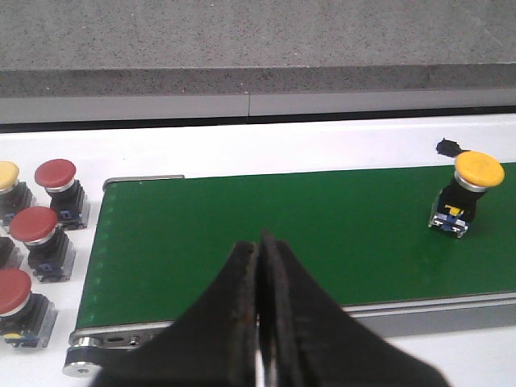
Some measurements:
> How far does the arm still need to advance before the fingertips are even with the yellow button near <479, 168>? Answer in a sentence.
It's 22.7 cm.
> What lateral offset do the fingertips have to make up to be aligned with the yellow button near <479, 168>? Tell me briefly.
19.4 cm right, roughly.
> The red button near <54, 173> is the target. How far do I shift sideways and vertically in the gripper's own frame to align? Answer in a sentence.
Move 19.6 cm left and 6.3 cm down.
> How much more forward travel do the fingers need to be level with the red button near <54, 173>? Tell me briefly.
Around 27.5 cm forward.
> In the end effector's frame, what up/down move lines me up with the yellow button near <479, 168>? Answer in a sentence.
Go 4.3 cm down.
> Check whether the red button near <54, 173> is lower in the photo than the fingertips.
No.
